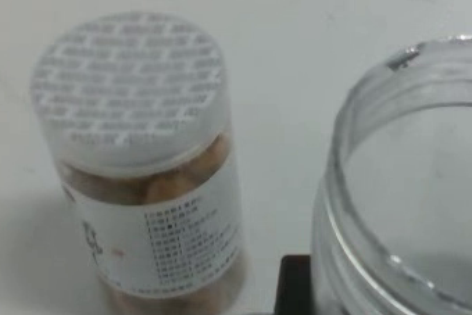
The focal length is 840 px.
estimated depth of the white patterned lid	27.4 centimeters
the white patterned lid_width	6.1 centimeters
